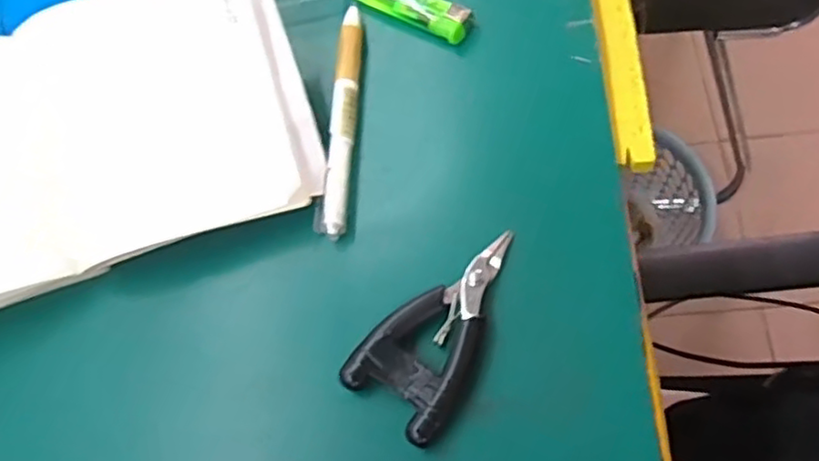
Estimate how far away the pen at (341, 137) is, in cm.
34.7
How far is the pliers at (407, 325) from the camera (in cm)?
29.3
